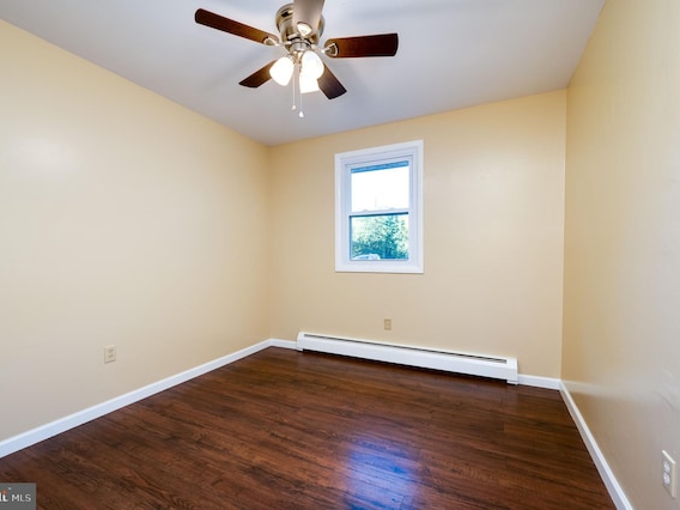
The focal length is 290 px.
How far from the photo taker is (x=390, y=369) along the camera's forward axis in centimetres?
297

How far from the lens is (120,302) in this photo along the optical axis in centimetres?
221

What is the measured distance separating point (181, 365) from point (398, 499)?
2162 mm

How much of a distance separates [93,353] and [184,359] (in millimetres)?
758

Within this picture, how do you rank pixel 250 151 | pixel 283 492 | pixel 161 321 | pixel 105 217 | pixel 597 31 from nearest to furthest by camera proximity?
pixel 283 492 < pixel 597 31 < pixel 105 217 < pixel 161 321 < pixel 250 151

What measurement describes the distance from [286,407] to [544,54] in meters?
3.09

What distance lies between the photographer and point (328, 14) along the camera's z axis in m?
1.63

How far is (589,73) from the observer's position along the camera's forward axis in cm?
186

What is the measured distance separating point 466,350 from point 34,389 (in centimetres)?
325

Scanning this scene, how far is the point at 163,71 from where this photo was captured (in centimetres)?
214

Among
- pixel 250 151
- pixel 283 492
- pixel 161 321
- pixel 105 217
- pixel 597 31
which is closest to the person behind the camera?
pixel 283 492

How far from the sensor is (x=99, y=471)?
5.09ft

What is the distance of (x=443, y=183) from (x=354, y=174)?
3.37ft

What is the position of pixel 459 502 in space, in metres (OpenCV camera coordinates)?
(0.55, 1.15, 1.37)

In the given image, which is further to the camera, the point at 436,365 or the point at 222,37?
the point at 436,365

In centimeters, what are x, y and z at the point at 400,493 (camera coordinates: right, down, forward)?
(29, 115, 141)

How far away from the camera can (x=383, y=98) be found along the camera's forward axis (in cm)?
256

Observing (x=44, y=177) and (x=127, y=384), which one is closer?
(x=44, y=177)

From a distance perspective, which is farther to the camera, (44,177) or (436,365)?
(436,365)

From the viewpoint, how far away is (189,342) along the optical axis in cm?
273

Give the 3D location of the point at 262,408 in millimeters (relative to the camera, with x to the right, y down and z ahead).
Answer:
(-586, 1165, 2201)

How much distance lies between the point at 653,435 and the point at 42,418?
313cm

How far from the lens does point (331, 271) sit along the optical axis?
3415 mm
